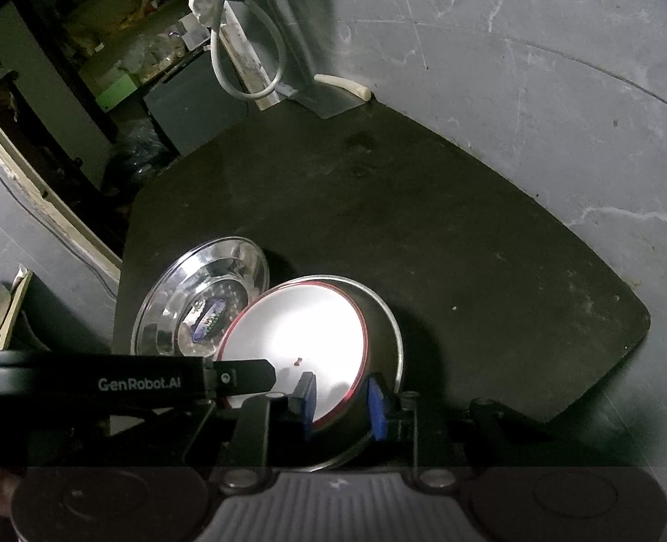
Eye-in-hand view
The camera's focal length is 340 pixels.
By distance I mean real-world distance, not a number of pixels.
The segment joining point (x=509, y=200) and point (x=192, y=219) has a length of 40.0 cm.
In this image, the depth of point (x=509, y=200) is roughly 27.1 cm.
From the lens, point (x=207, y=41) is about 96.3 cm away.
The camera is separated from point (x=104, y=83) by 135.7 cm.
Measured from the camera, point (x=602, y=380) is 15.6 cm away.
